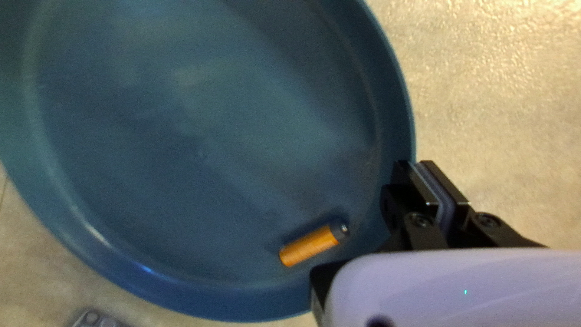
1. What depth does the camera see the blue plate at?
Its depth is about 8.2 inches.
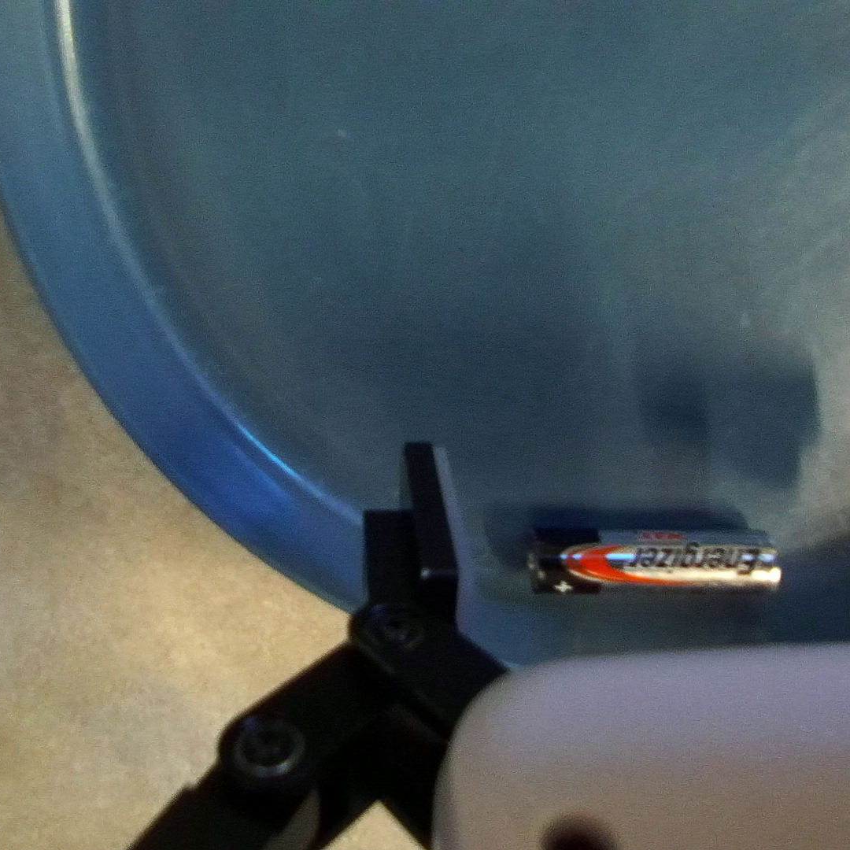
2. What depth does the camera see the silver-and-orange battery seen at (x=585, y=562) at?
Its depth is about 6.8 inches.
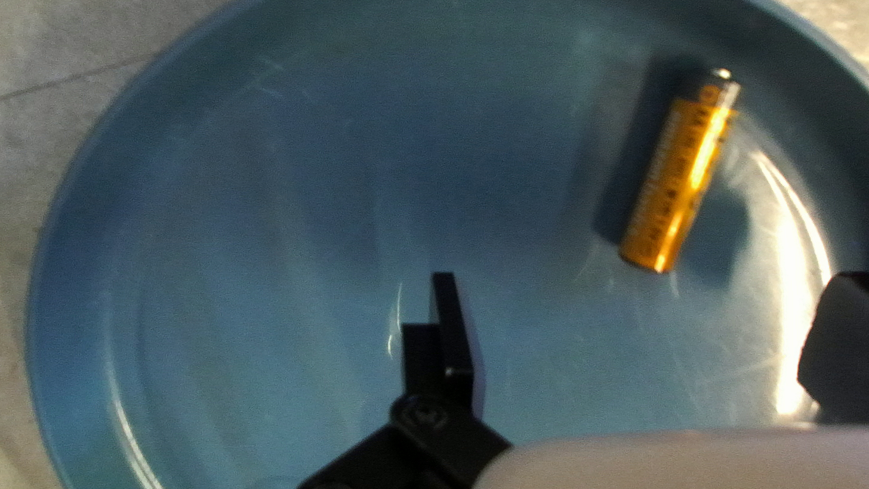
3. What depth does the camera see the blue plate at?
Its depth is about 6.5 inches.
